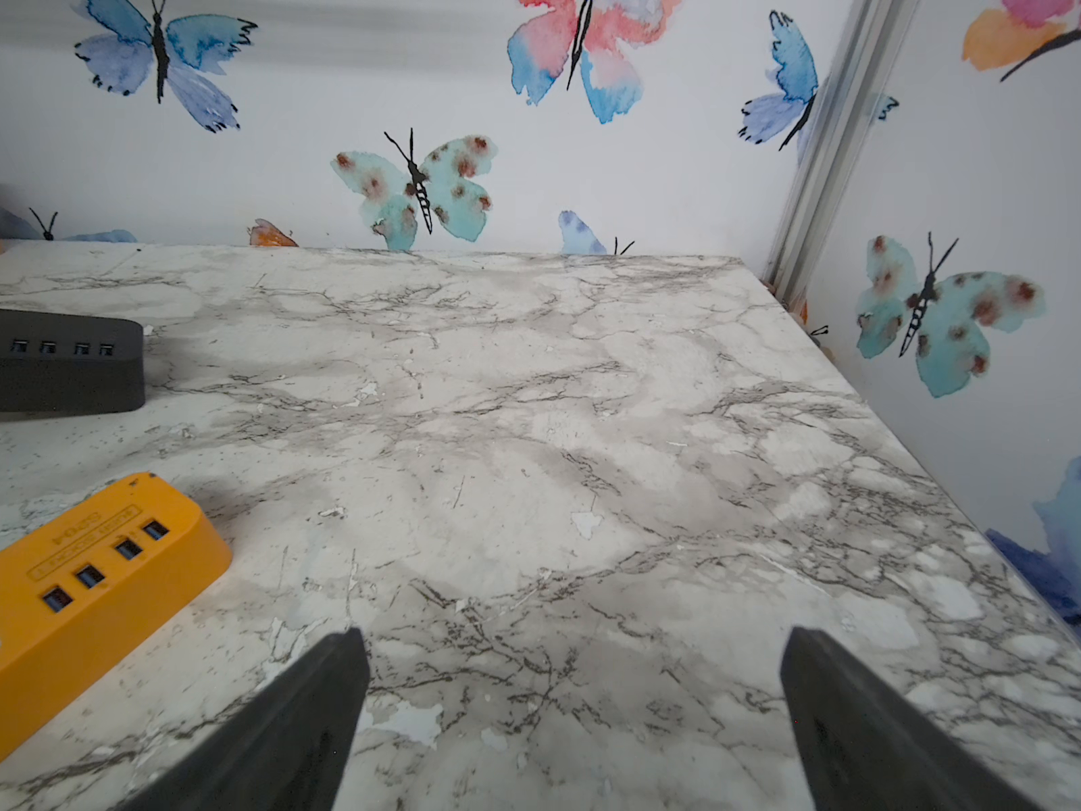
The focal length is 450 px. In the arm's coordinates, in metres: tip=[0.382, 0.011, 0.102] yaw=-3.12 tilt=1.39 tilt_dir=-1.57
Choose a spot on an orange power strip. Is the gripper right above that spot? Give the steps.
Orange power strip: pixel (29, 626)
Spot straight below the gripper: (541, 805)
Gap right in the picture ~ -0.173 m
Gap up in the picture ~ 0.033 m
Picture right, in the arm's axes = (cos(yaw), sin(yaw)) = (cos(-3.12), sin(-3.12)) = (-1.000, -0.022)
Picture up, in the arm's axes = (-sin(yaw), cos(yaw)) = (0.022, -1.000)
Move = gap right * picture right + gap up * picture up = -0.173 * (-1.000, -0.022) + 0.033 * (0.022, -1.000) = (0.174, -0.029) m
Target = tip + move = (0.382, 0.011) + (0.174, -0.029) = (0.556, -0.018) m
Length of the move = sqrt(0.174**2 + (-0.029)**2) = 0.176 m
Lined up (within 0.02 m)? 0.176 >= 0.02, so no
